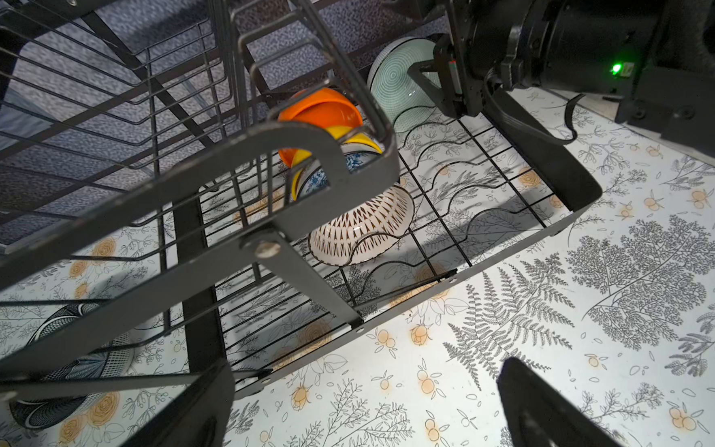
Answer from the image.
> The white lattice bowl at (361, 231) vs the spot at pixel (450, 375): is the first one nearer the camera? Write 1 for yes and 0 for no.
0
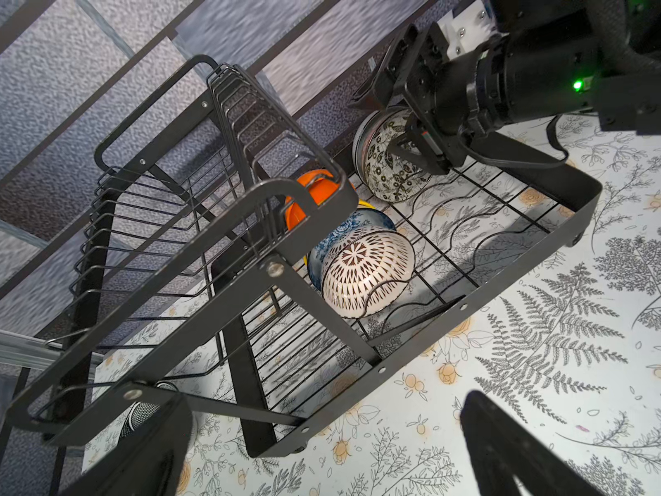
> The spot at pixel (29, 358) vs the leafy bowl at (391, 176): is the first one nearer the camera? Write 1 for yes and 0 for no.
0
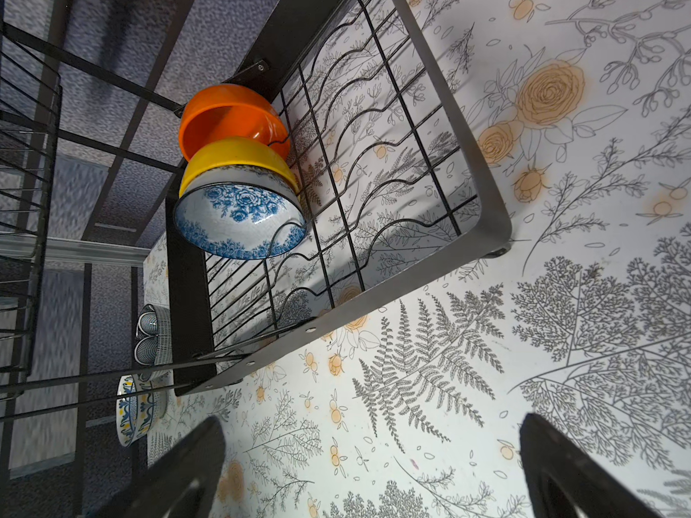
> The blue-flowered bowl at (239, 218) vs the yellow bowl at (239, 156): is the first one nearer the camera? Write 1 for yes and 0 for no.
0
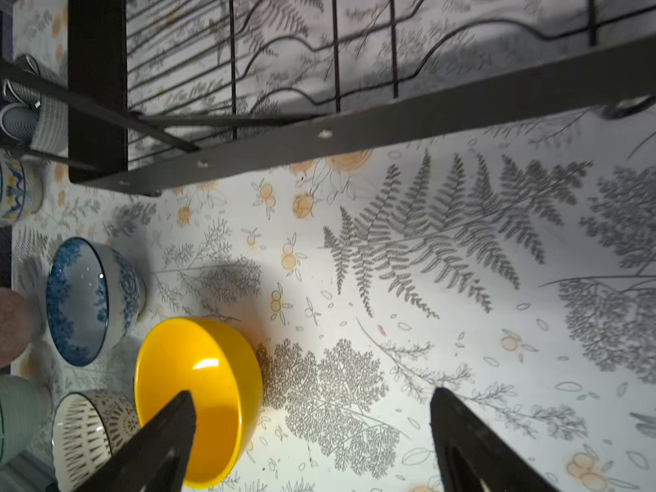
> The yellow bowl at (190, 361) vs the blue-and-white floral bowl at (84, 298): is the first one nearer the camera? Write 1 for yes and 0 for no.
1
